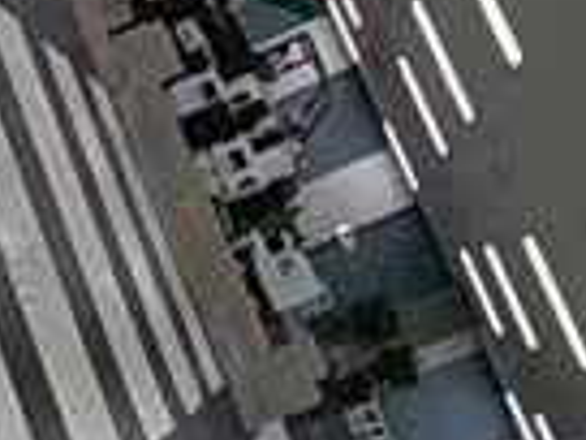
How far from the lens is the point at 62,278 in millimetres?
3720

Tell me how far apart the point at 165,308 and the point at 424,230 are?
1042.4 cm

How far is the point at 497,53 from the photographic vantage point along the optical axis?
23.285 feet

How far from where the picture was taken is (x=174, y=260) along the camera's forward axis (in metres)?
6.497

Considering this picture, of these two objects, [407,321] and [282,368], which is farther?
[407,321]

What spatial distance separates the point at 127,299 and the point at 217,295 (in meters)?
2.610

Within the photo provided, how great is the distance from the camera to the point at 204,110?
9519mm

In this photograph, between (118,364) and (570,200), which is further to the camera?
(570,200)

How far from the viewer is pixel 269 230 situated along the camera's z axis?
9.731 m

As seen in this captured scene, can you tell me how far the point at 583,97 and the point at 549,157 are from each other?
1.294m

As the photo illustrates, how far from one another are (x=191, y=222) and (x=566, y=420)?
565.8 centimetres

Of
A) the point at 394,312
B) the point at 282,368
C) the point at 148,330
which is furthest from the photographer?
the point at 394,312

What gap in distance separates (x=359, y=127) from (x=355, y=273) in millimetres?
2411

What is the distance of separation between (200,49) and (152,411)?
5.809 m

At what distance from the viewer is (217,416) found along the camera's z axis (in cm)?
575.5

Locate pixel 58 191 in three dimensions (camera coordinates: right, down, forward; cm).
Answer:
(-107.3, -12.6, 416.7)

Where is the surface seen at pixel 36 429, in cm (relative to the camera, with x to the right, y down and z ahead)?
(-79.9, 65.2, 285.9)

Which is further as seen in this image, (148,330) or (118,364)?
(148,330)

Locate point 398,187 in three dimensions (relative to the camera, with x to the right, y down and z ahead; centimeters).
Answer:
(163.7, -54.1, 1562.2)

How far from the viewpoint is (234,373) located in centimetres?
679.1

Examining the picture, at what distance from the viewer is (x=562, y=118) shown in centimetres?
625.7

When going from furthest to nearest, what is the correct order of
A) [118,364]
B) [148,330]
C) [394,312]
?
1. [394,312]
2. [148,330]
3. [118,364]

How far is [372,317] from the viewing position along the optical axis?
1542.1cm
